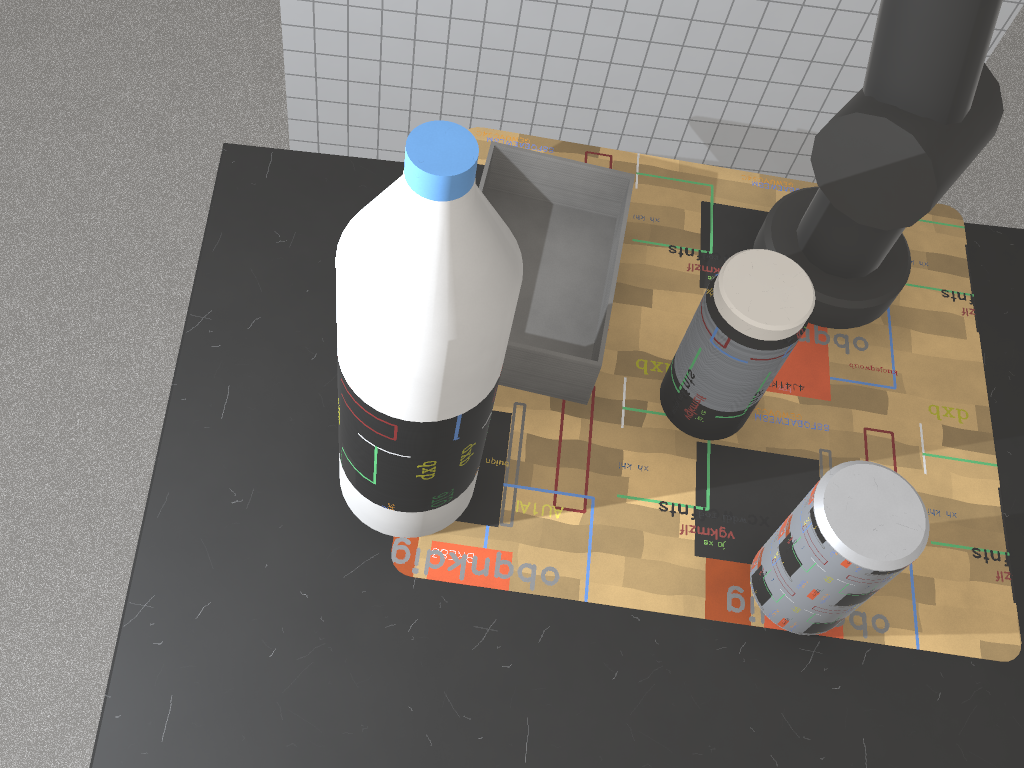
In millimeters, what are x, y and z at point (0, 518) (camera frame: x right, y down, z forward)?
(-756, 199, 1636)

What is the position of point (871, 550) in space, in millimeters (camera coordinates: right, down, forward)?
(194, 90, 597)

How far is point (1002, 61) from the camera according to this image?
2434 millimetres

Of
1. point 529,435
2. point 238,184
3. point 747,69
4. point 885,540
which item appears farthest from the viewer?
point 747,69

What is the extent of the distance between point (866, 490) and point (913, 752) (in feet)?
0.585

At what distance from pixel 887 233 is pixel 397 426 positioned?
1.277ft

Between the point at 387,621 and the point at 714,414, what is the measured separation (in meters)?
0.247

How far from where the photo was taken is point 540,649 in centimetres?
67.2

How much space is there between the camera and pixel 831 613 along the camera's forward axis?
0.658m

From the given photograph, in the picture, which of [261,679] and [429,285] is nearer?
[429,285]

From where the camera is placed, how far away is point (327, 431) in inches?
28.65

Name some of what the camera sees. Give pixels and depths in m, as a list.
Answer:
- bottle [421, 336]: 0.496 m
- jar [736, 343]: 0.655 m

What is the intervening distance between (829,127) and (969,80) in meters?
0.084

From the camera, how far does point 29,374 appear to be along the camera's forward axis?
175.9cm

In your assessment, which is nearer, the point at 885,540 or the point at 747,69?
the point at 885,540

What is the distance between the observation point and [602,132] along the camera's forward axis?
128.7cm

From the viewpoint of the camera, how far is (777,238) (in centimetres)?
81.3

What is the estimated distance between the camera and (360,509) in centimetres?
68.5
